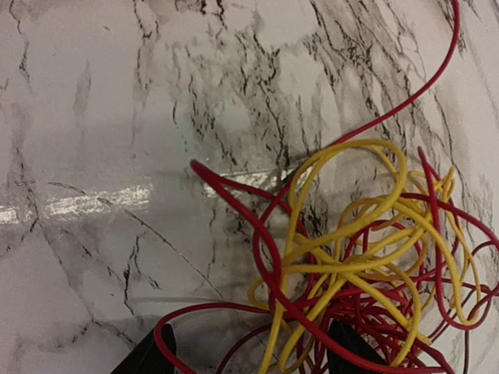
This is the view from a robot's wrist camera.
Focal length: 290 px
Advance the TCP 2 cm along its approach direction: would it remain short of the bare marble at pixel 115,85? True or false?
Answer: true
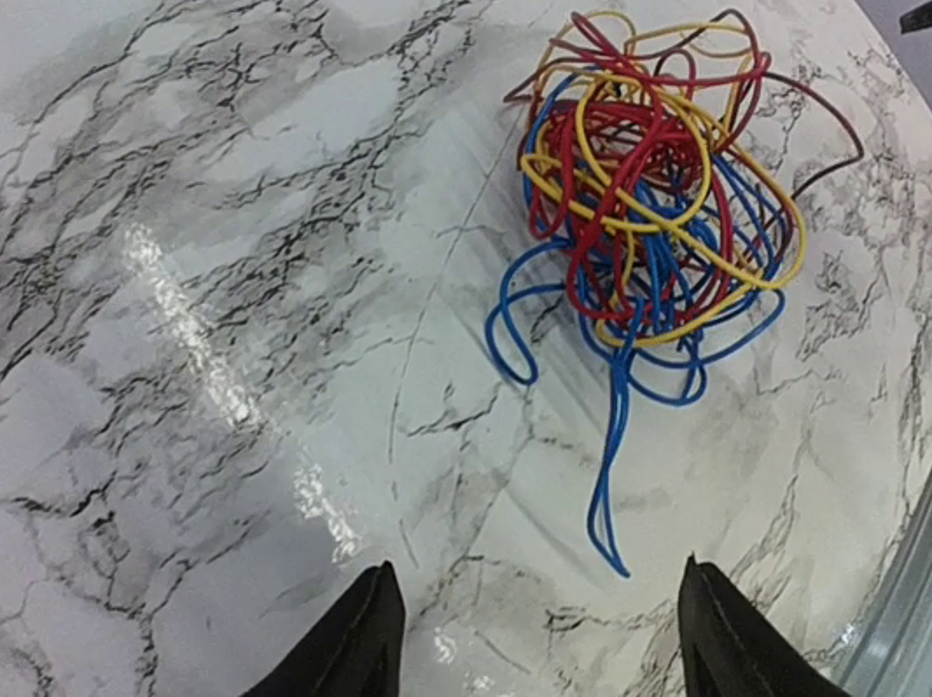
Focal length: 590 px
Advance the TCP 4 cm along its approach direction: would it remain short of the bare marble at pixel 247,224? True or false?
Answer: true
